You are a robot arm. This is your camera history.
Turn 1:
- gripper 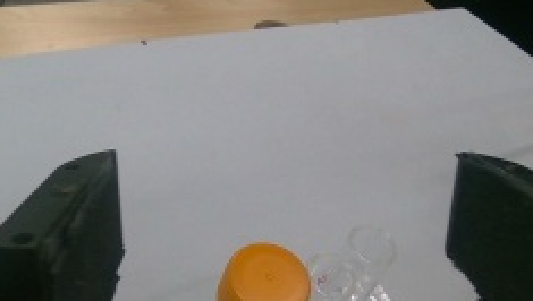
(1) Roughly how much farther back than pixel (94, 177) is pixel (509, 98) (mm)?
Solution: 382 millimetres
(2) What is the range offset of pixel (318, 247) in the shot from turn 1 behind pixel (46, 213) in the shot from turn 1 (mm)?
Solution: 210 millimetres
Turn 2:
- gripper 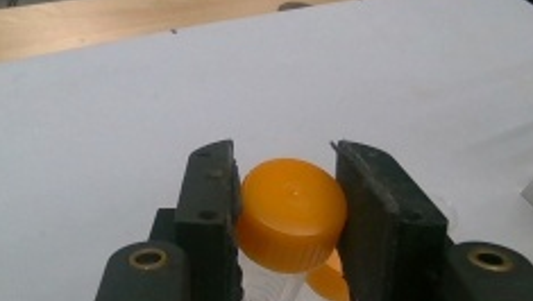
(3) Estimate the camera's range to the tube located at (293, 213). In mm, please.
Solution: 97 millimetres
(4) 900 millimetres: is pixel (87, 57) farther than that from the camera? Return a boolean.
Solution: False
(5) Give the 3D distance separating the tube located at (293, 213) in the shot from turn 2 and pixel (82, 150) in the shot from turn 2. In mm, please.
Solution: 224 millimetres
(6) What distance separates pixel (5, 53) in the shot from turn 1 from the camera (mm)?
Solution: 369 millimetres
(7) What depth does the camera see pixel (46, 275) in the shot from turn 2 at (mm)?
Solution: 228 millimetres
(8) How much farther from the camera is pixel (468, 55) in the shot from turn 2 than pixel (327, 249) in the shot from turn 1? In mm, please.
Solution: 173 millimetres
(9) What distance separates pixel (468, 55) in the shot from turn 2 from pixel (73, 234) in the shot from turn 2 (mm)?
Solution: 371 millimetres
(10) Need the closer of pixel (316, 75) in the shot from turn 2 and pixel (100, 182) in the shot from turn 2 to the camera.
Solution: Pixel (100, 182) in the shot from turn 2
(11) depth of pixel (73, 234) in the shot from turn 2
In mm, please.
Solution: 247 millimetres
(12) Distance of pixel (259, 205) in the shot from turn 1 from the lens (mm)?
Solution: 294 millimetres
